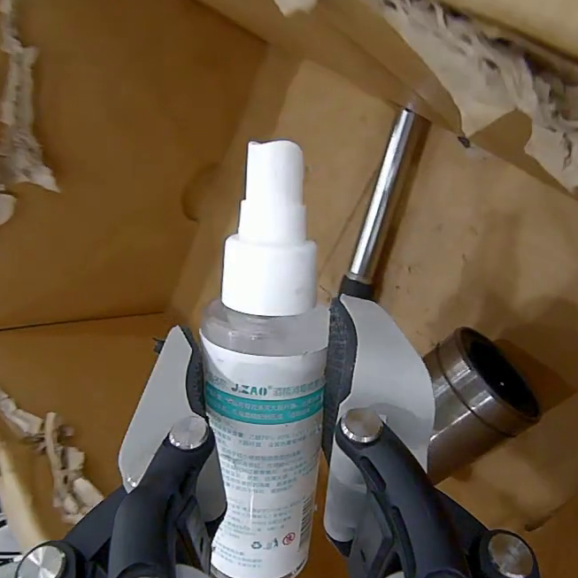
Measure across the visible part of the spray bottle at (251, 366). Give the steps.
Physical size ≈ 3.1 cm
Endpoints: (205, 366), (324, 366)
Apparent size = 324 - 205 = 119 px
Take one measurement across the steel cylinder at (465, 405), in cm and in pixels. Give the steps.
Physical size ≈ 4.9 cm
Endpoints: (432, 350), (491, 450)
Apparent size = sqrt((491 - 432)^2 + (450 - 350)^2) = 116 px
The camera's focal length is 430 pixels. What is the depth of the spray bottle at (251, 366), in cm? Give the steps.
Distance = focal length * physical size / apparent size = 430 * 3.1 / 119 = 11.2 cm
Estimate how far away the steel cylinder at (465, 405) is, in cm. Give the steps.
Distance = focal length * physical size / apparent size = 430 * 4.9 / 116 = 18.2 cm
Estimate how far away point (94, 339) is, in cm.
29.7
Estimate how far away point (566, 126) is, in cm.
6.4
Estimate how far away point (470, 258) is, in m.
0.215
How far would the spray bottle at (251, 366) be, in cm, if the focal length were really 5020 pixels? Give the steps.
Distance = focal length * physical size / apparent size = 5020 * 3.1 / 119 = 130.8 cm
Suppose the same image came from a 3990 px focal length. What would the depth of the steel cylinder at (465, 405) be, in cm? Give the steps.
Distance = focal length * physical size / apparent size = 3990 * 4.9 / 116 = 168.5 cm
